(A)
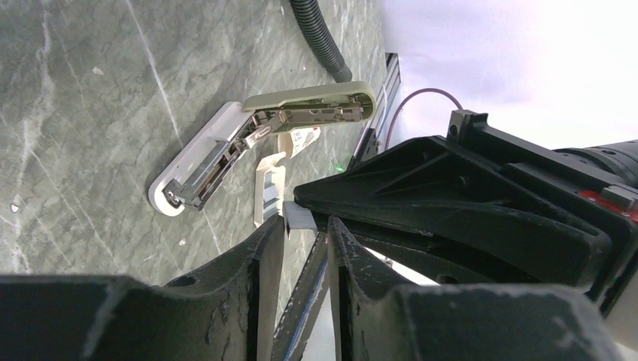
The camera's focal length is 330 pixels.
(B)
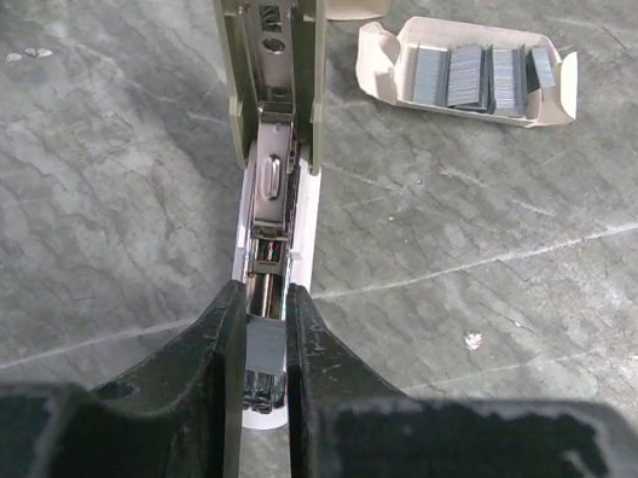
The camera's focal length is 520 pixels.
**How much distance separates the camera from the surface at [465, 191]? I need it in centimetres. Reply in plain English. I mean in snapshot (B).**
Approximately 21 cm.

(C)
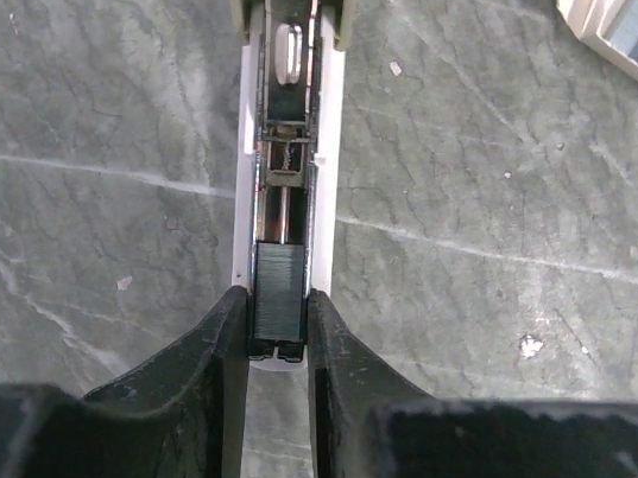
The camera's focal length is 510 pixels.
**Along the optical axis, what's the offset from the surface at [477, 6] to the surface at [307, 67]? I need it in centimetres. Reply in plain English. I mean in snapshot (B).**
Approximately -7 cm.

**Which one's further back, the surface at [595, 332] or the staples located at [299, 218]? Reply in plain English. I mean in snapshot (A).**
That would be the staples located at [299, 218].

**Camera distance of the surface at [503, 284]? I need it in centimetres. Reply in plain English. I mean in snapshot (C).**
The surface at [503, 284] sits about 17 cm away.

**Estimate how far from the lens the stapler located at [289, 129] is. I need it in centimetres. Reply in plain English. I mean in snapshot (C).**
I'd say 13 cm.

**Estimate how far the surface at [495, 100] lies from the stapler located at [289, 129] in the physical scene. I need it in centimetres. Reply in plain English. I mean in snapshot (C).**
7 cm

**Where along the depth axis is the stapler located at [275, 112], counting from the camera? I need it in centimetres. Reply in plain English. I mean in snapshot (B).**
Somewhere near 16 cm.

